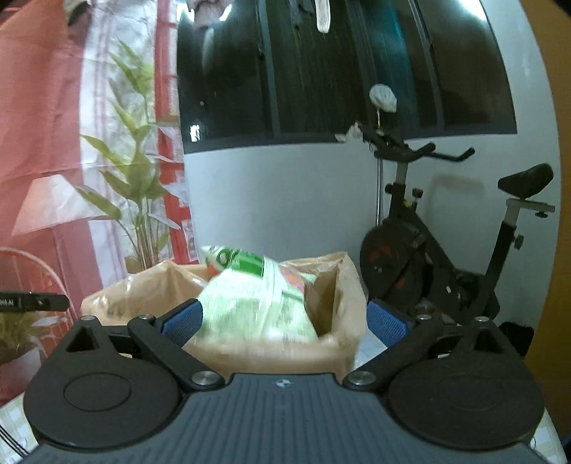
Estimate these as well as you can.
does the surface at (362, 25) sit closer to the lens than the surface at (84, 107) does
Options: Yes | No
No
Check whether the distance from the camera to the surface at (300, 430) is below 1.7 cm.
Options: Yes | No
No
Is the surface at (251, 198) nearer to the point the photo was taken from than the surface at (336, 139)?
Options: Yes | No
Yes
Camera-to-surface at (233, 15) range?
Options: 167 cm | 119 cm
119 cm
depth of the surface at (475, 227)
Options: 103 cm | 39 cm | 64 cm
103 cm
